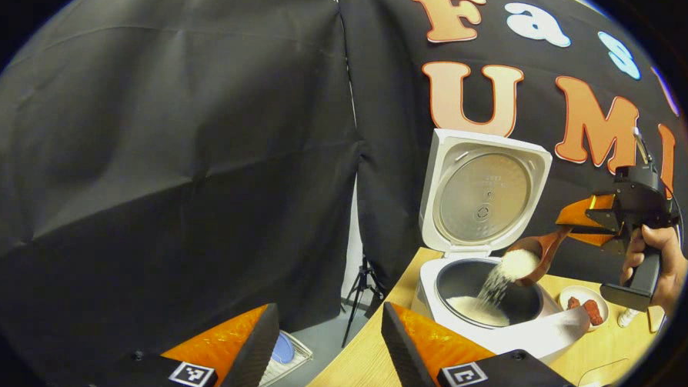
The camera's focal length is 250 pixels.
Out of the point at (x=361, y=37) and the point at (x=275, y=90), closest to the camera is the point at (x=275, y=90).
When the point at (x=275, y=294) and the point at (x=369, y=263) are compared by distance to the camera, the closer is the point at (x=275, y=294).
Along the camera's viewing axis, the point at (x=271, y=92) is 22.2 in out.
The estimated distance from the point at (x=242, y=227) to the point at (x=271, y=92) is 15.4 in.
